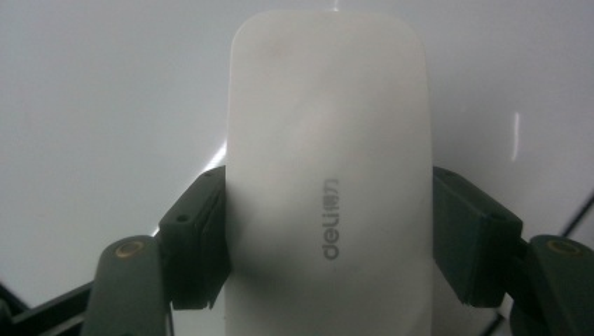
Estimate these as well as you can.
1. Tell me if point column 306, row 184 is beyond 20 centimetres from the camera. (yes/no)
No.
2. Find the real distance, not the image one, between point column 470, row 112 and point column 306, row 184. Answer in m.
Roughly 0.073 metres.
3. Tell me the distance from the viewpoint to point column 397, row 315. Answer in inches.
Point column 397, row 315 sits about 3.4 inches away.
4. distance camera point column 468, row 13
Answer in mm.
That's 116 millimetres.
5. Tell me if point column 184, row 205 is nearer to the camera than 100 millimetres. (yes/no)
Yes.
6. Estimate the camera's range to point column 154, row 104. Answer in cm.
11.7 centimetres from the camera.
